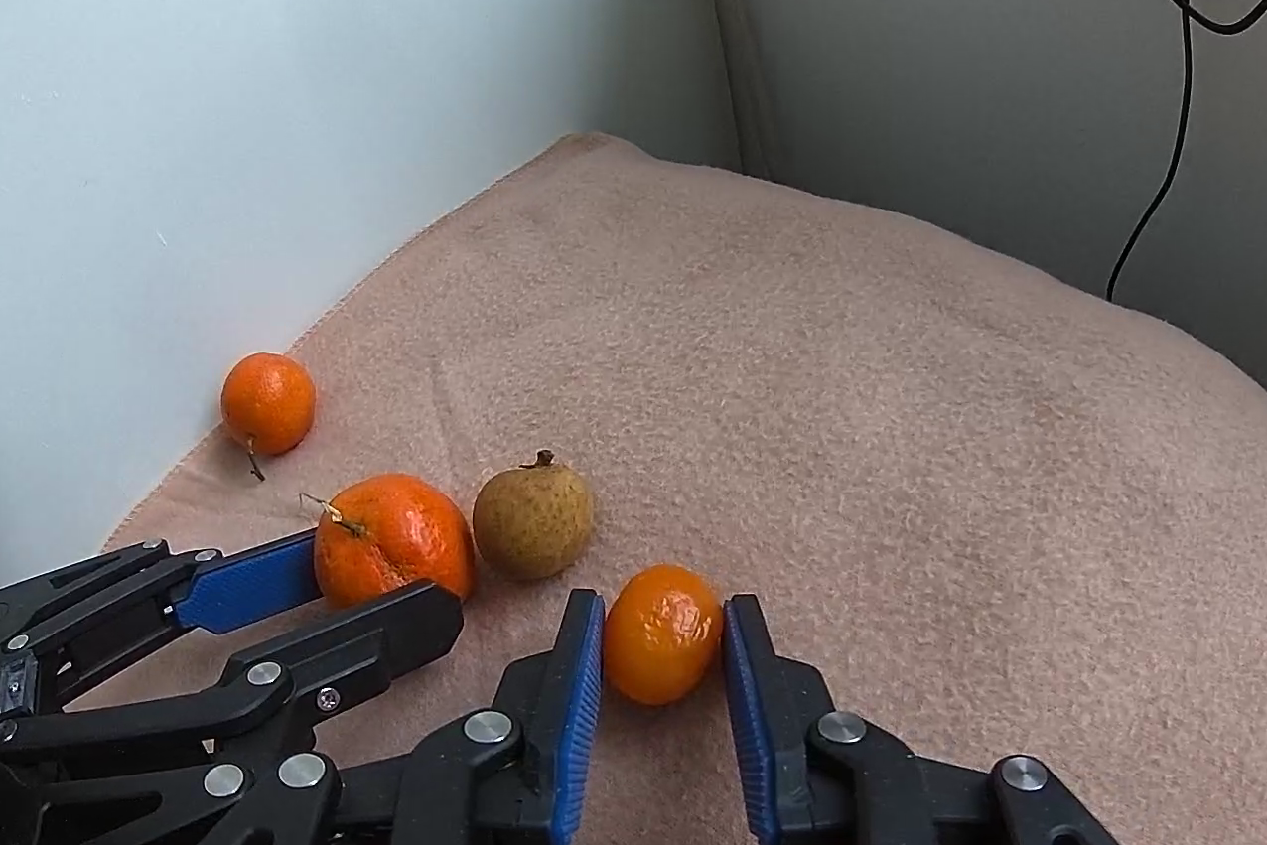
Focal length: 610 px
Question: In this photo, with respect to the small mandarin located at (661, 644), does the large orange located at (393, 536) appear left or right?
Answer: left

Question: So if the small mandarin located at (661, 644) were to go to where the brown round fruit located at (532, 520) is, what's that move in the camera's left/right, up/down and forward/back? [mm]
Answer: 28 millimeters left / 21 millimeters up / 21 millimeters forward

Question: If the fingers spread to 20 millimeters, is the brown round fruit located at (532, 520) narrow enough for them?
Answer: no

